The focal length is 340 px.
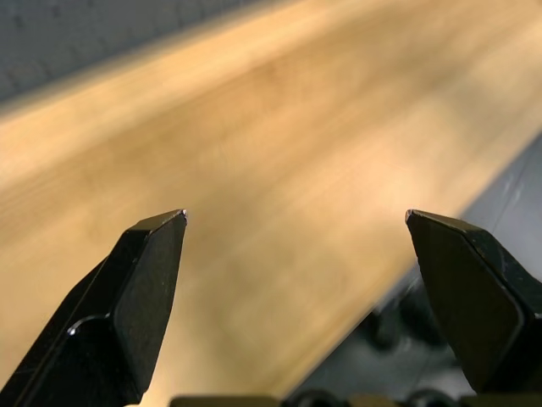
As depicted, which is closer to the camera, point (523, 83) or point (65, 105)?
point (65, 105)

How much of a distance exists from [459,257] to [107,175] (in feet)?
0.77

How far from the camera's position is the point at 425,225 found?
0.316ft

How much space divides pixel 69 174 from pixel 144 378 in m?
0.21

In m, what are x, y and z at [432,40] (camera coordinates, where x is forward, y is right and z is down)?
(0.363, 0.177, -0.181)

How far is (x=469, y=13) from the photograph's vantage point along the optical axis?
396 millimetres

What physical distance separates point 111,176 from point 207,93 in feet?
0.35

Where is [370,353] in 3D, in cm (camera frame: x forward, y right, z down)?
(77.9, 23.2, 34.8)

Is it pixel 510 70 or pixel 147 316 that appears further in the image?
pixel 510 70

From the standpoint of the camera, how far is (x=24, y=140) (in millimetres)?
246

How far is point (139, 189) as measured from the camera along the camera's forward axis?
24.2cm

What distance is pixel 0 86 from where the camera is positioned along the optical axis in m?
0.24

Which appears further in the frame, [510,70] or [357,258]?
[510,70]

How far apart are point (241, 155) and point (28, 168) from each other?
154 millimetres

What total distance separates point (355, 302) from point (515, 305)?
0.578ft

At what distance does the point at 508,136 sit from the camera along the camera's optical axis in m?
0.32

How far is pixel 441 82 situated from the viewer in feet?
1.10

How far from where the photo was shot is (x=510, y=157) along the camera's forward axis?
1.003 ft

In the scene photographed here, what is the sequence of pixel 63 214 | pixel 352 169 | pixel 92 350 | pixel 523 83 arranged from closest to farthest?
pixel 92 350
pixel 63 214
pixel 352 169
pixel 523 83

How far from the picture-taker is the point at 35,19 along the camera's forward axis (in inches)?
8.99

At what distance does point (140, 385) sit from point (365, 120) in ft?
0.92

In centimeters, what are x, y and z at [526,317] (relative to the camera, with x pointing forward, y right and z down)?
(6.1, 4.7, 2.1)

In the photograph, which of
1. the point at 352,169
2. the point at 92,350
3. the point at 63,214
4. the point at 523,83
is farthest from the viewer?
the point at 523,83
